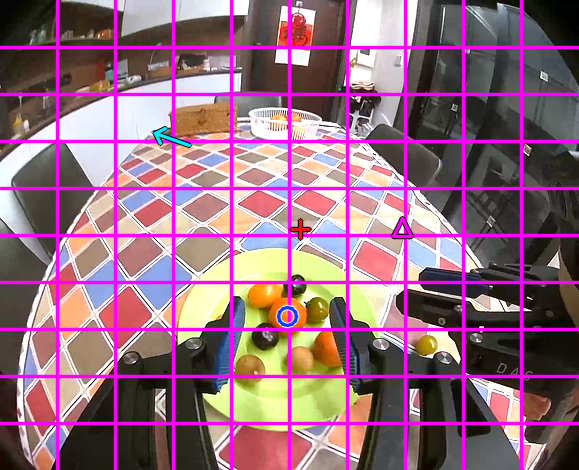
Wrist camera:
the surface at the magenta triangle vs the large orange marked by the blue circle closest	the large orange marked by the blue circle
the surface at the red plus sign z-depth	0.368 meters
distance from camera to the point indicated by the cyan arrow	0.739 meters
